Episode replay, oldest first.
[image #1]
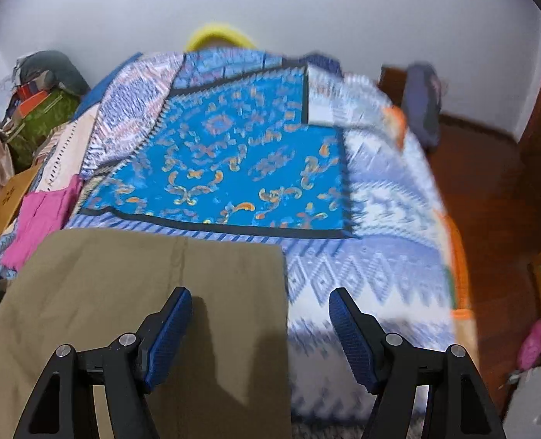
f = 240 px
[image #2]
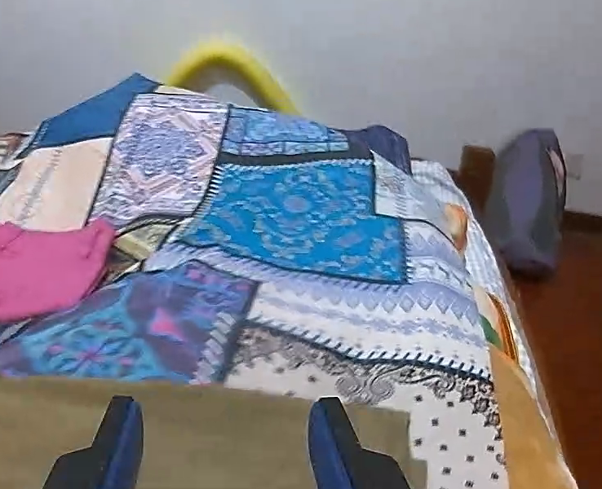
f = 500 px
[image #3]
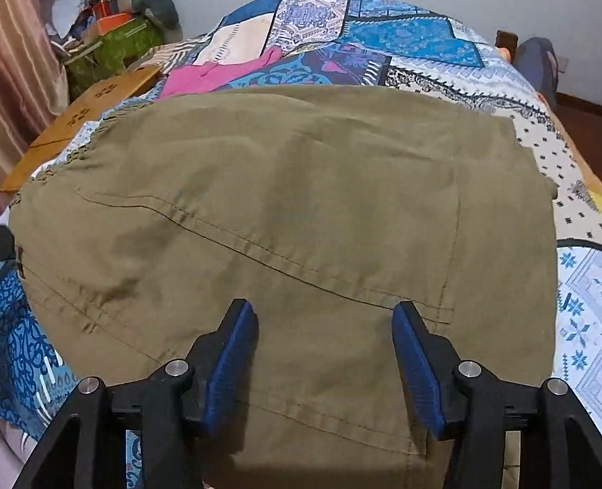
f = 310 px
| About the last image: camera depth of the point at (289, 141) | 6.4 in. |
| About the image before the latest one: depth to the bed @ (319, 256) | 21.1 in. |
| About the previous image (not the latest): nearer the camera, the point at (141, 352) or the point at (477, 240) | The point at (141, 352). |
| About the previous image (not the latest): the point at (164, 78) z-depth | 60.5 in. |
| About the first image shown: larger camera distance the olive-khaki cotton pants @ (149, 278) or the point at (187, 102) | The point at (187, 102). |
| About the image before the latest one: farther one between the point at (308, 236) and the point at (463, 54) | The point at (463, 54). |
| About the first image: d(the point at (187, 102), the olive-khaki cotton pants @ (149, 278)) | 12.1 in. |
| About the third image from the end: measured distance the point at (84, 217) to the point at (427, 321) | 11.1 in. |
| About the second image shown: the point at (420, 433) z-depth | 13.9 in. |
